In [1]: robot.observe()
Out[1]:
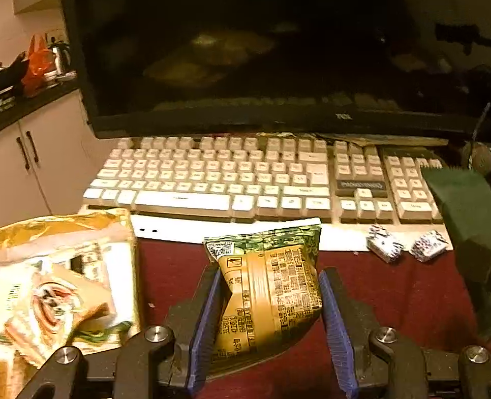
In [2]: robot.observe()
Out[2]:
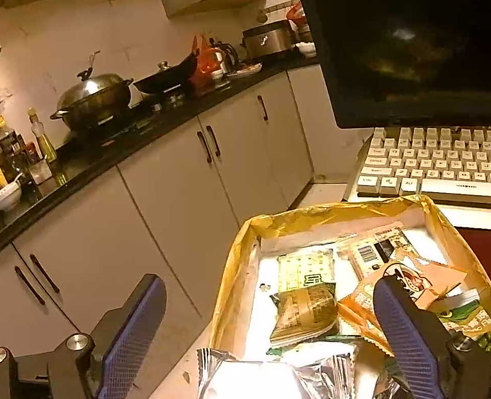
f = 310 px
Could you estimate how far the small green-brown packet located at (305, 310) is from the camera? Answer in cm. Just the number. 19.0
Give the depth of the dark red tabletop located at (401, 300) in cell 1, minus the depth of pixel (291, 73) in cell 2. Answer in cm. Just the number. -136.5
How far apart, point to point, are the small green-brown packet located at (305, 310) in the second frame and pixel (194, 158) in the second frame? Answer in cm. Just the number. 98.2
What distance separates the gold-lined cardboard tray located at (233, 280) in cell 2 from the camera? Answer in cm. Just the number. 24.3
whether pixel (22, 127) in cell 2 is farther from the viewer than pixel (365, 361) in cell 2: Yep
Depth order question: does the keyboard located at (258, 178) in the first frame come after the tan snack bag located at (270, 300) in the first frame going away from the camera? Yep
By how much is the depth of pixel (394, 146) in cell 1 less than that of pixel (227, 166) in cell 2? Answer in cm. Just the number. 89.3
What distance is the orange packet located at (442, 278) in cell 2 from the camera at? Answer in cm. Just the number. 17.9
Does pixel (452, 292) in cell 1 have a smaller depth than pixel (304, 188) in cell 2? Yep
